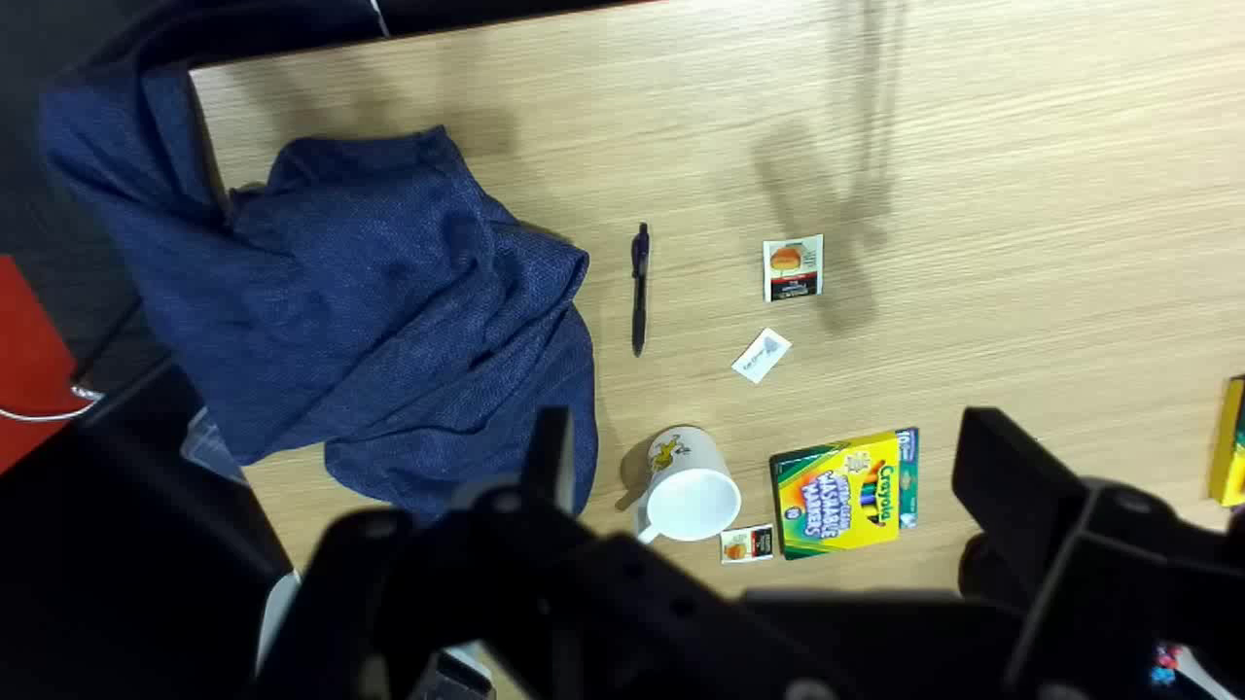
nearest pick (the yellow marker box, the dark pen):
the dark pen
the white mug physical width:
9.1 cm
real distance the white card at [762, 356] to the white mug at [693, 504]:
17.1 cm
